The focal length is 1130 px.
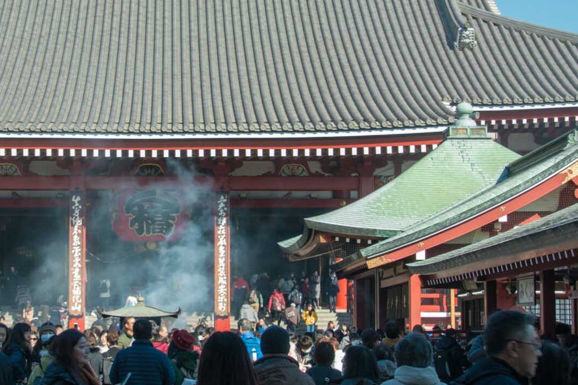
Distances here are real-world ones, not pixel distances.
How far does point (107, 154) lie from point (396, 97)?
231 inches

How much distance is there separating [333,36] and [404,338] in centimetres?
2092

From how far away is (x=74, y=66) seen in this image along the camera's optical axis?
24.4 meters

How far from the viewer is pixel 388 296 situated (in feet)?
61.3

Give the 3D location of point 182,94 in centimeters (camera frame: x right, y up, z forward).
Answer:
(-222, 205, 2350)

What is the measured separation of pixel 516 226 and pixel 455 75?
33.2ft

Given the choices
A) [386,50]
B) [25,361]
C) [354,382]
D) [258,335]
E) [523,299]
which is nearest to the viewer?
[354,382]

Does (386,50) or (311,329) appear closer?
(311,329)

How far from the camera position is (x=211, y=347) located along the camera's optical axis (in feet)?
14.4

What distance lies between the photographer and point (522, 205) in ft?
45.5

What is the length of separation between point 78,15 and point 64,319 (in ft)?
24.6

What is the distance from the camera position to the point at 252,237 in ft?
90.2

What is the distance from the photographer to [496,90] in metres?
22.9

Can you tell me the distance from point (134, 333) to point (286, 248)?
11.4m

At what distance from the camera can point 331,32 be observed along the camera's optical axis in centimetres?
2622

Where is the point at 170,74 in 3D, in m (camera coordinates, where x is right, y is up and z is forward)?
(-2.55, 2.57, 24.39)

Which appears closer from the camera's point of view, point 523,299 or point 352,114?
point 523,299

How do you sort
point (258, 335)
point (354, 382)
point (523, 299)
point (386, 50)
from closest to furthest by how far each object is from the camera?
1. point (354, 382)
2. point (523, 299)
3. point (258, 335)
4. point (386, 50)

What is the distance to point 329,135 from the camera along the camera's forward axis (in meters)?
21.5

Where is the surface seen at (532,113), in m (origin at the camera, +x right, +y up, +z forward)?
(4.52, 1.49, 22.08)

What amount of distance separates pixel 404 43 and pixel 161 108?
6088mm

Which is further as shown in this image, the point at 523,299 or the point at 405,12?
the point at 405,12

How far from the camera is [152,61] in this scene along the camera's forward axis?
2485 centimetres
